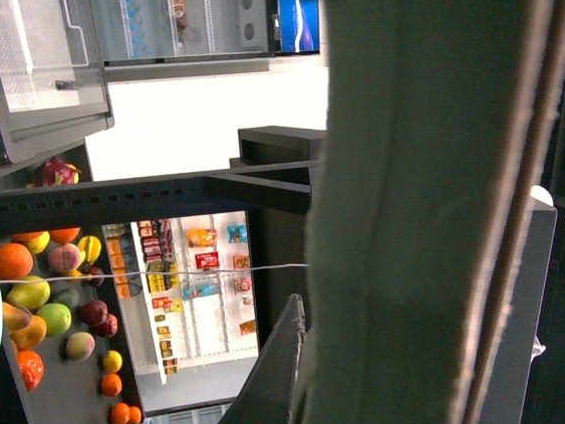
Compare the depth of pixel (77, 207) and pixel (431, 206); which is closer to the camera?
pixel (431, 206)
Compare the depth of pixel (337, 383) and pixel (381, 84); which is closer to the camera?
pixel (381, 84)
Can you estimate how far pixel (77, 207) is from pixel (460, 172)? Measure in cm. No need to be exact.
61 centimeters
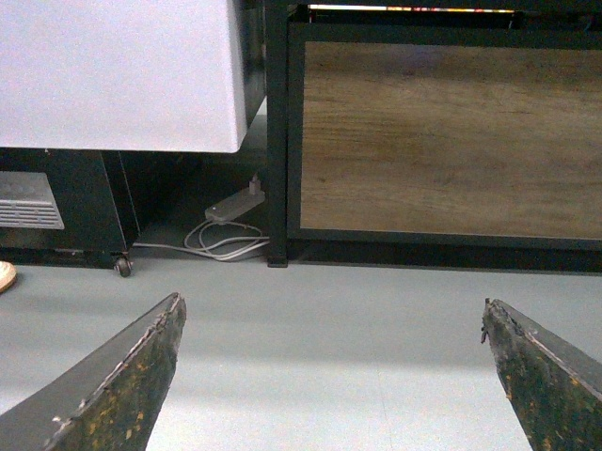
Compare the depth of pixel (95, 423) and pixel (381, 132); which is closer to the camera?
pixel (95, 423)
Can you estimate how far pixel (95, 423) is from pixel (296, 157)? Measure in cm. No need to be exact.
75 centimeters
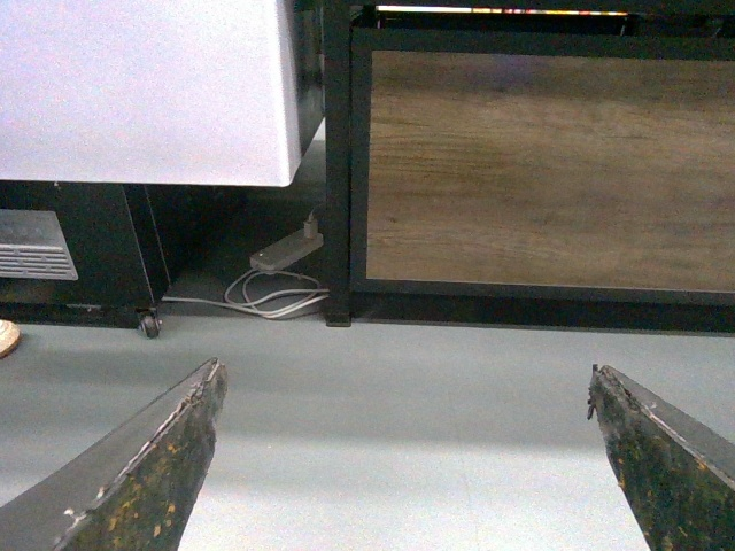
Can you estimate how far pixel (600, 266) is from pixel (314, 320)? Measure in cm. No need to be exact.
56 centimeters
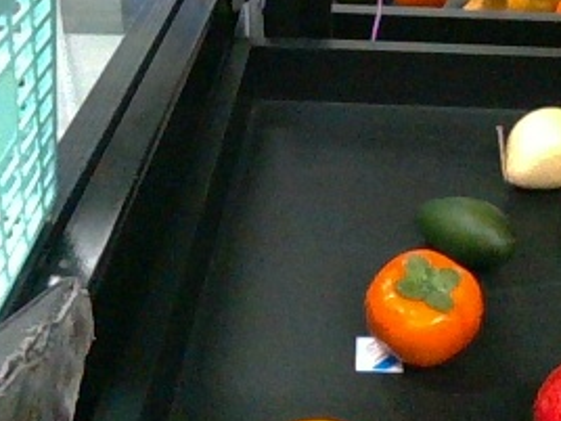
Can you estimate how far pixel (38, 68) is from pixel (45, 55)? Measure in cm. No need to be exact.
1 centimeter
